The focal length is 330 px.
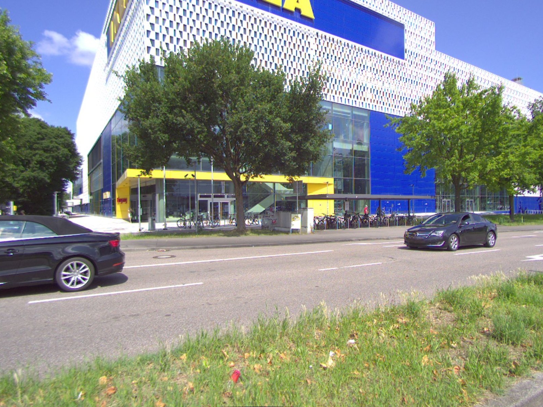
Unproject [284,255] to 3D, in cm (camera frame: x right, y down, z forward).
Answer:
(39, 151, 1003)

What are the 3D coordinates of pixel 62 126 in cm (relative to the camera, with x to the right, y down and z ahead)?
(-4081, -1440, 6383)

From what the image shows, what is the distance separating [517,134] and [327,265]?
118 ft

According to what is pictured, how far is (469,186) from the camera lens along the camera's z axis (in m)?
31.8

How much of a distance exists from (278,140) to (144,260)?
10575 millimetres

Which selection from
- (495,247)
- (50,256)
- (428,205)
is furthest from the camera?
(428,205)

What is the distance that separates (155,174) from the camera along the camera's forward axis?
32.8 meters

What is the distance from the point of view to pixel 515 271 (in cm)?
615

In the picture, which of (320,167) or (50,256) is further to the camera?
(320,167)

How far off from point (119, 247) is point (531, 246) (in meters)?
13.9

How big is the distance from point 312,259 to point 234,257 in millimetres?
2252

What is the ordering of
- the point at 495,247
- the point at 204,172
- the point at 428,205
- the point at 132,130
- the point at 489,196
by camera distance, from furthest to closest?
the point at 489,196, the point at 428,205, the point at 204,172, the point at 132,130, the point at 495,247

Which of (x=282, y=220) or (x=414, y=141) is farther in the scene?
(x=414, y=141)

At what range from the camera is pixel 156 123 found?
1546cm

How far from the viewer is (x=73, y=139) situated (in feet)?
207

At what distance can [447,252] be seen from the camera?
34.9 feet

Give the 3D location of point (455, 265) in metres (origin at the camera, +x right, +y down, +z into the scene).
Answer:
(4.38, 1.41, 8.12)

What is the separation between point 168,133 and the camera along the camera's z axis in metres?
16.5

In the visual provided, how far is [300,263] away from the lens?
27.6ft

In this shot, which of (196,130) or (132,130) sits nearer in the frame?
(132,130)

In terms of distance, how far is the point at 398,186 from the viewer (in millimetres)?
54434

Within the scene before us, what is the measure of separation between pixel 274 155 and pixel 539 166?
3748cm

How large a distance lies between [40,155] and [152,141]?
171ft
